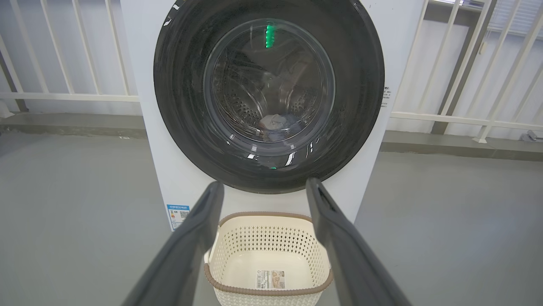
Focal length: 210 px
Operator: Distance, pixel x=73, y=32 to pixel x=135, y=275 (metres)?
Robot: 1.269 metres
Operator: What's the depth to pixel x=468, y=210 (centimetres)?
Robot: 86.1 centimetres
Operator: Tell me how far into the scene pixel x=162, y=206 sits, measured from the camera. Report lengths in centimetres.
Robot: 76.2 centimetres
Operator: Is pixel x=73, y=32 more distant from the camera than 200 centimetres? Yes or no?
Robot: no
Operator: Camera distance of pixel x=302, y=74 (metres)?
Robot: 0.472 metres
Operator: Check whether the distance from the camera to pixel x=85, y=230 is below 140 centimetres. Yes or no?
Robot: yes
